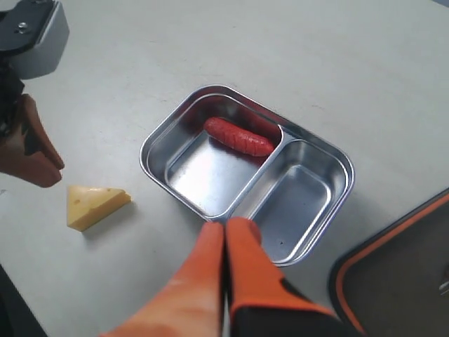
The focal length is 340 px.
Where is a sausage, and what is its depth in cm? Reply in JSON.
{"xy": [245, 142], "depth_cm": 43.9}
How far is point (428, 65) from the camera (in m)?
0.496
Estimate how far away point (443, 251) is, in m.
0.371
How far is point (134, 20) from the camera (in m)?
0.615
